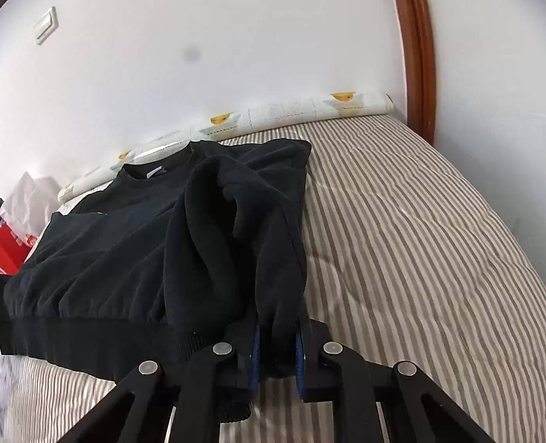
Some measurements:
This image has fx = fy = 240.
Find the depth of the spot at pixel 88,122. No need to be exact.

It's roughly 44 cm from the lens.

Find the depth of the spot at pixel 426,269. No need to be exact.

It's roughly 17 cm from the lens.

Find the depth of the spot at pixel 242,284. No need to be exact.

It's roughly 11 cm from the lens.

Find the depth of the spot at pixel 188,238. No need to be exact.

It's roughly 11 cm from the lens.

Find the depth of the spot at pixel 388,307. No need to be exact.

It's roughly 16 cm from the lens.

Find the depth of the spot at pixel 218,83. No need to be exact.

It's roughly 44 cm from the lens.

